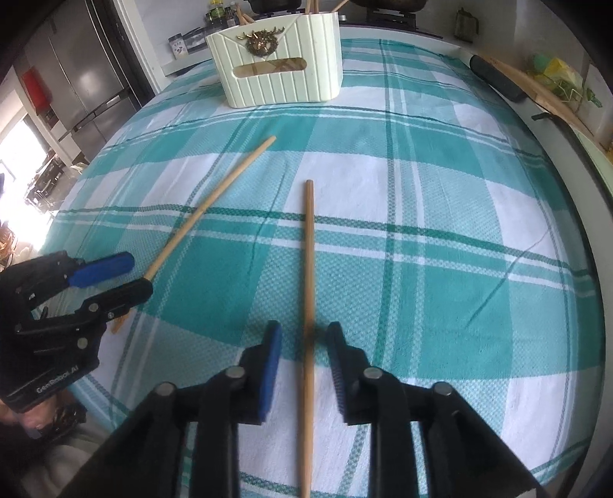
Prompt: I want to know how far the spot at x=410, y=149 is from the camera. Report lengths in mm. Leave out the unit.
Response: 190

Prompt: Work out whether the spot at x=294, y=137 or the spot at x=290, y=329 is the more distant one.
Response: spot at x=294, y=137

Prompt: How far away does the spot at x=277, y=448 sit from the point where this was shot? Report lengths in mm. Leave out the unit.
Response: 101

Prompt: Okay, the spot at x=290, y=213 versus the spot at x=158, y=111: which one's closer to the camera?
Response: spot at x=290, y=213

